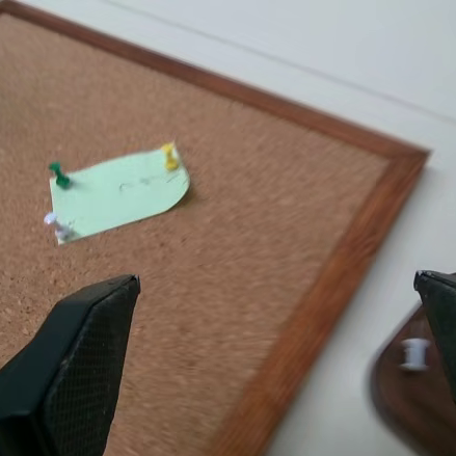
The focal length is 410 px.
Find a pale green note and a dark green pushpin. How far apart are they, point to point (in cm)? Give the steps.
Pale green note: pixel (126, 189), depth ≈ 22.9 cm
Dark green pushpin: pixel (61, 181), depth ≈ 22.8 cm
Difference in the image plane ≈ 3.6 cm
Depth difference = 22.9 - 22.8 = 0.1 cm
Total distance = √(difference in the image plane² + depth difference²) = √(3.6² + 0.1²) = 3.6 cm
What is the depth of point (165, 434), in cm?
15.6
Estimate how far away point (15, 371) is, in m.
0.063
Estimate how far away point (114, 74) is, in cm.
29.4
